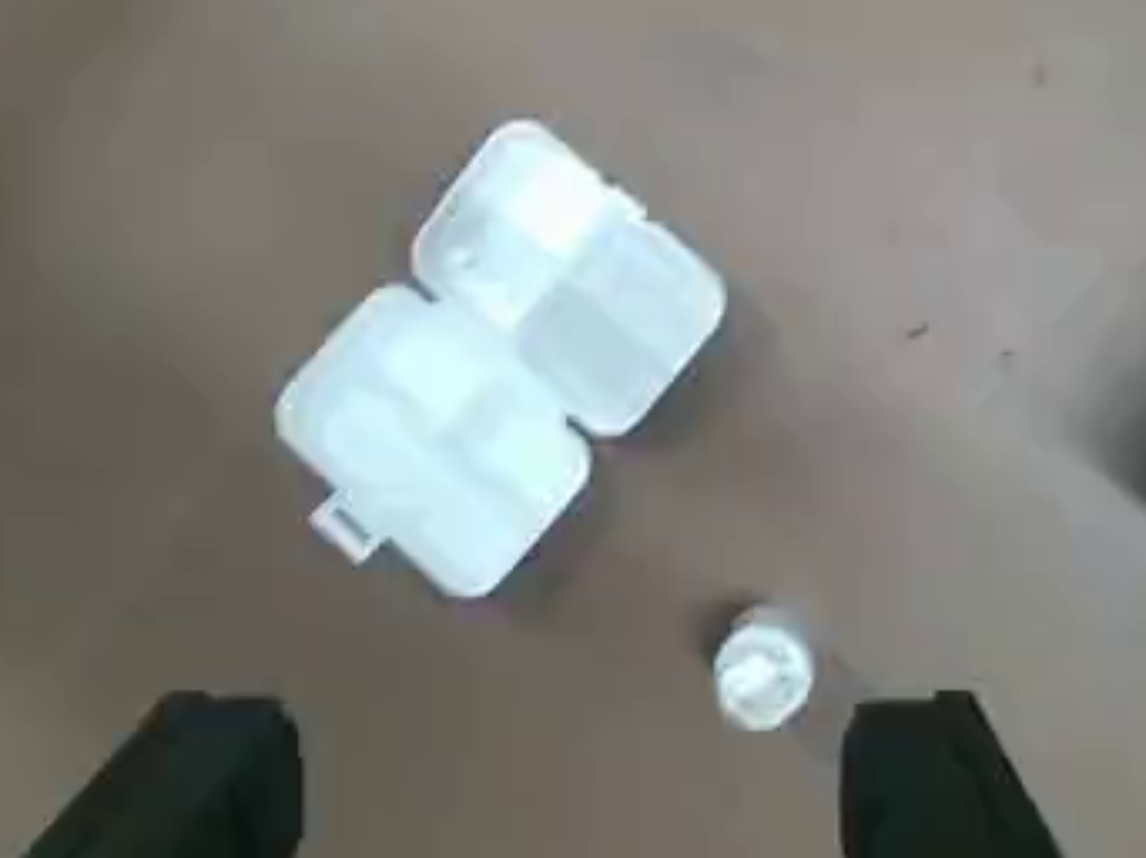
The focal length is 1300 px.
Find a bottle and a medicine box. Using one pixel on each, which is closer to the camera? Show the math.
Bottle: at (762, 668), depth ≈ 43.7 cm
Medicine box: at (497, 407), depth ≈ 48.7 cm
Compare the depths: 43.7 < 48.7
Closer to the camera: bottle
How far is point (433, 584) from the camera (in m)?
0.51
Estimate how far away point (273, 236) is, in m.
0.52
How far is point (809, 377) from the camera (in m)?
0.48
